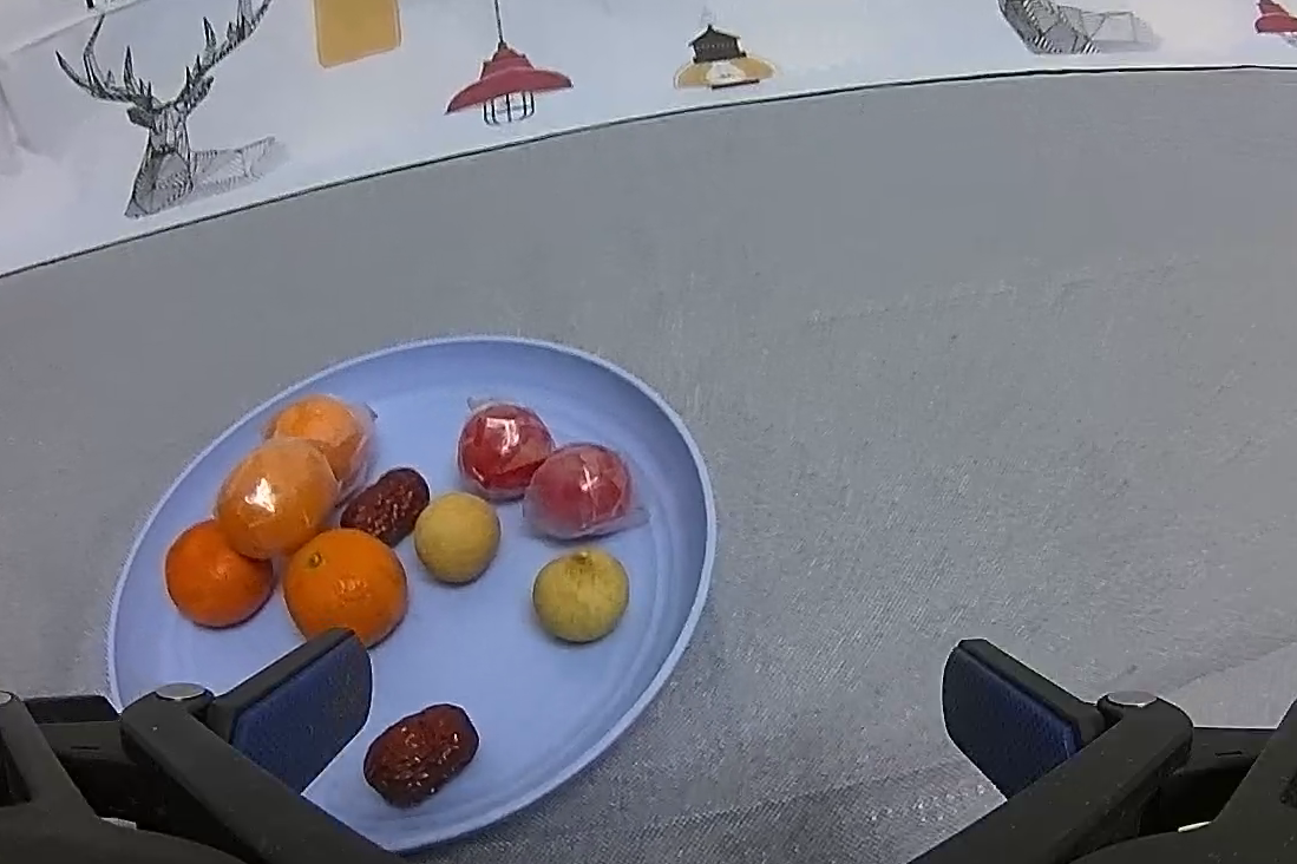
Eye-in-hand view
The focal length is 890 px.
(1) What's the distance to the deer at (x=1049, y=30) from the camera position? In cm, please. Digits only.
Solution: 53
(2) Across, is the yellow fruit at (x=459, y=530) bigger than 3.7 cm?
Solution: nope
(3) I need to know which of the wrinkled dark red date at (x=432, y=744) and the yellow fruit at (x=459, y=530) is farther from the camera.
Solution: yellow fruit
(4) Any idea how far the yellow fruit at (x=459, y=530) is from the wrinkled dark red date at (x=432, y=744)? In cm, please. Digits only.
Solution: 7
